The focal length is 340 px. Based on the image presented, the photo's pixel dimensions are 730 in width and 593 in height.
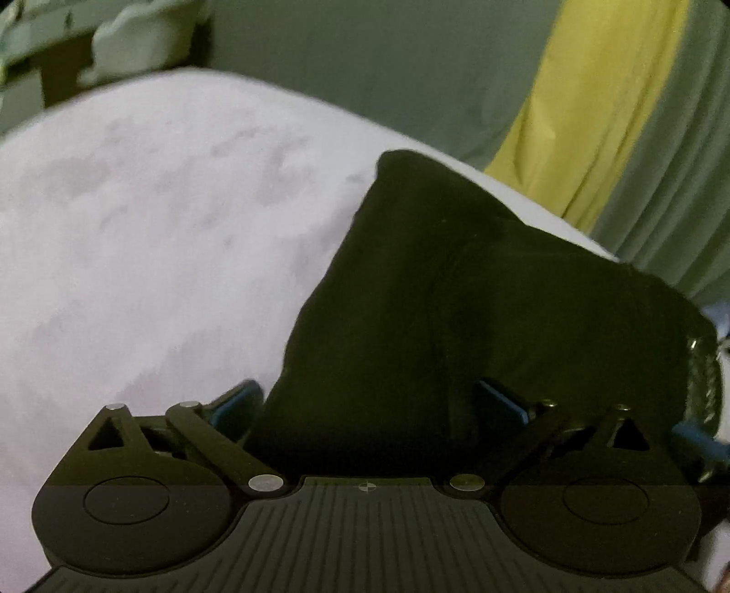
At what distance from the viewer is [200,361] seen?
0.488 feet

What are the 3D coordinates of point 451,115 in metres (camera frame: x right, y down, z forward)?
(0.240, -0.514, 0.813)

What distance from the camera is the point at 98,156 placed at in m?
0.229

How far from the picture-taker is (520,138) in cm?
72.6

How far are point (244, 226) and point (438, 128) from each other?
83.4 cm

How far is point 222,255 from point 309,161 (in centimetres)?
13.6

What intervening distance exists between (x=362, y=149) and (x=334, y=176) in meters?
0.074

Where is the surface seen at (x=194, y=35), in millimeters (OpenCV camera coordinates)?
(-753, -1180, 1010)

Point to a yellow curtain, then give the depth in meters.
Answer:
(593, 114), 0.589 meters

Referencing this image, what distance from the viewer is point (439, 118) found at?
841 millimetres

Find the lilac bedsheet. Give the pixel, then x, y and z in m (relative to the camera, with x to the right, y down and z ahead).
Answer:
(160, 228), at (-0.137, -0.049, 0.195)

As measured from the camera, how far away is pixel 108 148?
24.0 cm

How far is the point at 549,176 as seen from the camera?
73.3 centimetres

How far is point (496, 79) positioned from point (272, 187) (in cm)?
76.8

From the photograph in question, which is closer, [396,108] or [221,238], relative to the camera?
[221,238]

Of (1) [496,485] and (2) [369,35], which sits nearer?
(1) [496,485]

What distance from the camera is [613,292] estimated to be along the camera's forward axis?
0.591ft

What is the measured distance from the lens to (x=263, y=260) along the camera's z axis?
19.7 cm

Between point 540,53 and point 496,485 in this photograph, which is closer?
point 496,485
